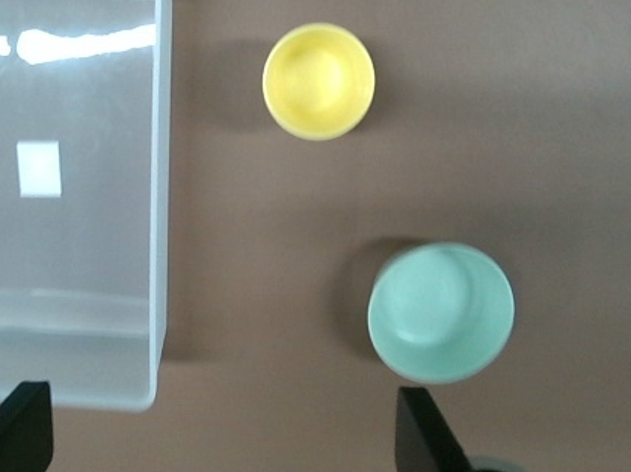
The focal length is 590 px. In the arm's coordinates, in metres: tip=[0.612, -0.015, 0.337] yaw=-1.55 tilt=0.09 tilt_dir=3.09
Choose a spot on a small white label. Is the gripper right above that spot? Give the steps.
Small white label: pixel (38, 157)
Spot straight below the gripper: (253, 200)
Gap right in the picture ~ -0.181 m
Gap up in the picture ~ 0.041 m
Picture right, in the arm's axes = (cos(yaw), sin(yaw)) = (cos(-1.55), sin(-1.55)) = (0.021, -1.000)
Picture up, in the arm's axes = (-sin(yaw), cos(yaw)) = (1.000, 0.021)
Move = gap right * picture right + gap up * picture up = -0.181 * (0.021, -1.000) + 0.041 * (1.000, 0.021) = (0.037, 0.182) m
New position = tip + move = (0.612, -0.015) + (0.037, 0.182) = (0.649, 0.167) m
Length of the move = sqrt(0.037**2 + 0.182**2) = 0.186 m
Lined up (within 0.02 m)? 0.186 >= 0.02, so no
